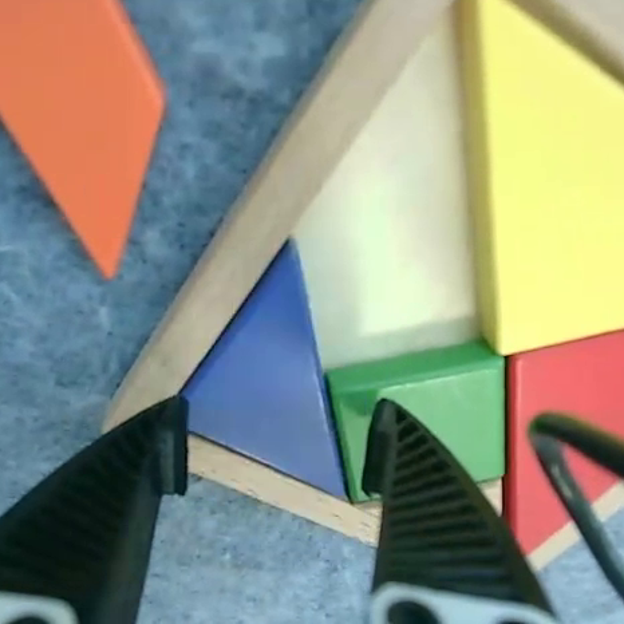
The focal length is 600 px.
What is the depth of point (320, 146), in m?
0.10
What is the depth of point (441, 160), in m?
0.10
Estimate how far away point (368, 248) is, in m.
0.11
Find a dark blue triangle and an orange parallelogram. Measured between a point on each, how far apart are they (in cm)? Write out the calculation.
Dark blue triangle: at (268, 368), depth ≈ 12.0 cm
Orange parallelogram: at (54, 107), depth ≈ 9.4 cm
Difference in the image plane ≈ 5.6 cm
Depth difference = 12.0 − 9.4 = 2.6 cm
Total distance = √(difference in the image plane² + depth difference²) = √(5.6² + 2.6²) = 6.2 cm
